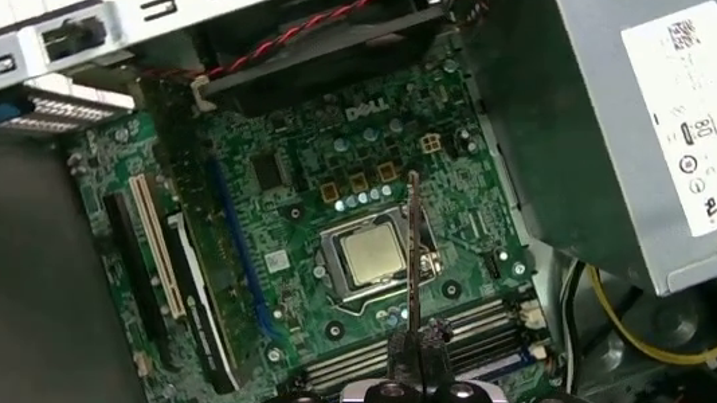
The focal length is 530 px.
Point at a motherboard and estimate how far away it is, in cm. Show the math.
Position in the image: (253, 238)
Opposite edges: (106, 272), (517, 215)
Apparent size = sqrt((517 - 106)**2 + (272 - 215)**2) = 415 px
Real size ~ 25.5 cm
Distance from the camera = focal length * real size / apparent size = 530 * 25.5 / 415 = 32.6 cm
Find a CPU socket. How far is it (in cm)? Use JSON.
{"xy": [363, 249], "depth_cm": 32.0}
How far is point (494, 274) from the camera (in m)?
0.32
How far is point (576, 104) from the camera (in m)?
0.20
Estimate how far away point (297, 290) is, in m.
0.32
